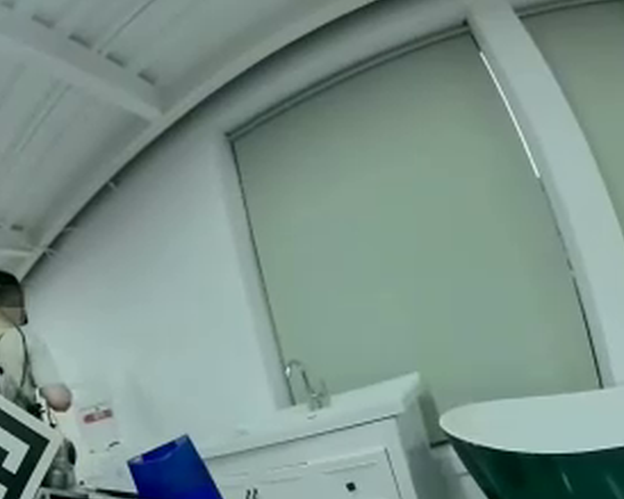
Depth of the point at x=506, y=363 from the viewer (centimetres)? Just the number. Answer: 129.7
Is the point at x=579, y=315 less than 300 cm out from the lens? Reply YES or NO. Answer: YES
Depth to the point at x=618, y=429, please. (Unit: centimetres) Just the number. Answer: 80.9
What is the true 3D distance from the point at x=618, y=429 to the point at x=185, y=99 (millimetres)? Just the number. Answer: 2674
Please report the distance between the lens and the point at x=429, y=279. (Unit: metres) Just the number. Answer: 1.542
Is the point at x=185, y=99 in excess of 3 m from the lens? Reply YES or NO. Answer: NO
